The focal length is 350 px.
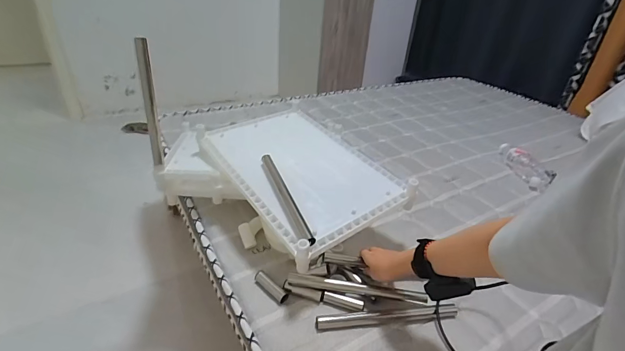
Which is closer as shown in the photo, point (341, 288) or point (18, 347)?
point (341, 288)

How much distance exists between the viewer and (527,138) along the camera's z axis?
1421 mm

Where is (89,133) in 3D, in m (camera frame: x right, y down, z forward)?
(-1.122, -0.213, 1.744)

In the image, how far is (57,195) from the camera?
4.898 feet

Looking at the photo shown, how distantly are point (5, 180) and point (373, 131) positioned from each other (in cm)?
148.2

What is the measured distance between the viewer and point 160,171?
2.444 ft

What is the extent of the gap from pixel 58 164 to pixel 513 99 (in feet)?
7.319

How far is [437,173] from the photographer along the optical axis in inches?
42.59

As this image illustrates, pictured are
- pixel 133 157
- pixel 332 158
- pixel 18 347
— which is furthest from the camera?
pixel 133 157

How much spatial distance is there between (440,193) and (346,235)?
0.465 metres

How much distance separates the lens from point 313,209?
2.178ft

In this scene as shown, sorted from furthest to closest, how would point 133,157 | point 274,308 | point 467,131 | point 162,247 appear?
point 133,157
point 467,131
point 162,247
point 274,308

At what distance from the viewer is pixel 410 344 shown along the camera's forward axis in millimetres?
576

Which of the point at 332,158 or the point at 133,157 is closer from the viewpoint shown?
the point at 332,158

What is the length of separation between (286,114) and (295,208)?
373 mm

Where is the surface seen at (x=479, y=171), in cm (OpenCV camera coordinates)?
(53.9, -1.3, 111.7)

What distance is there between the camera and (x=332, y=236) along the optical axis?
0.629 meters

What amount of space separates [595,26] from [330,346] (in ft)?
8.794

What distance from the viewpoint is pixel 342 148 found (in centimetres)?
84.1

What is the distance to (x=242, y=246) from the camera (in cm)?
73.5

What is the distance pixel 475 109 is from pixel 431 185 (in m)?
0.885

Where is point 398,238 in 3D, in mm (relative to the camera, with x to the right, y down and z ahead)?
(197, 145, 795)

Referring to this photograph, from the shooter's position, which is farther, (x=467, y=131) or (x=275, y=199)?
(x=467, y=131)
